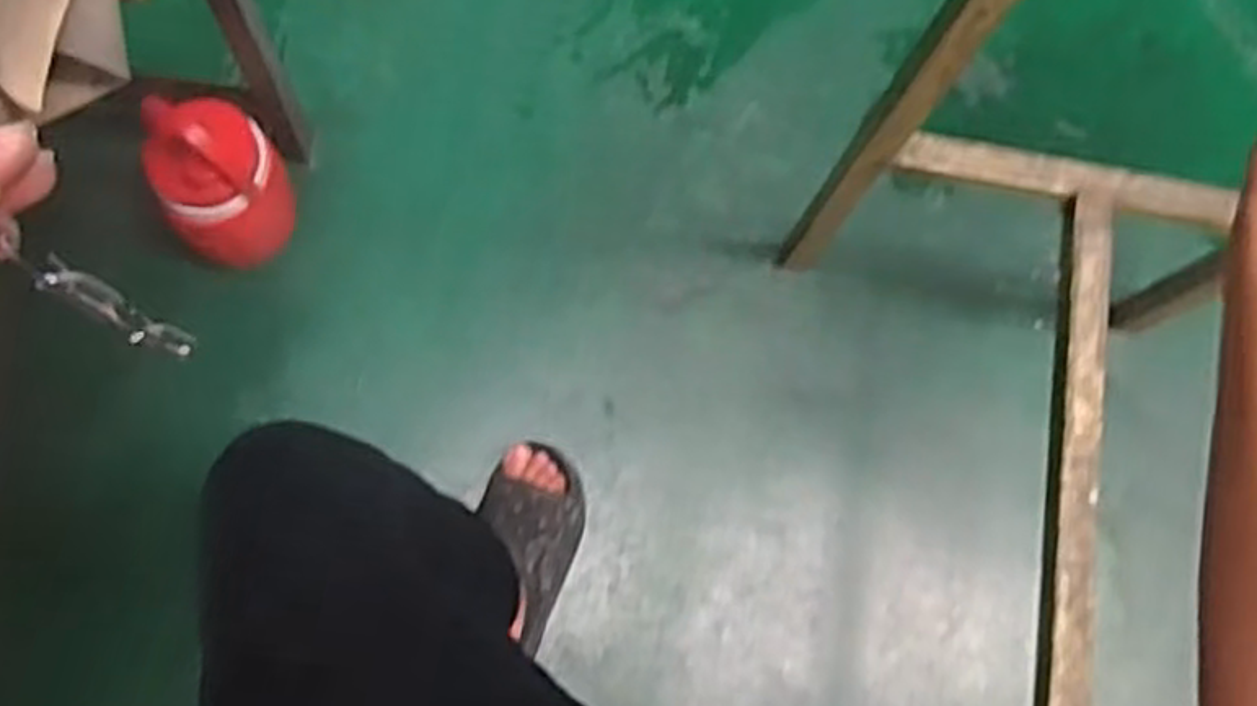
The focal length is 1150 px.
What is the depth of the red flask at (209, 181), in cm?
117.2
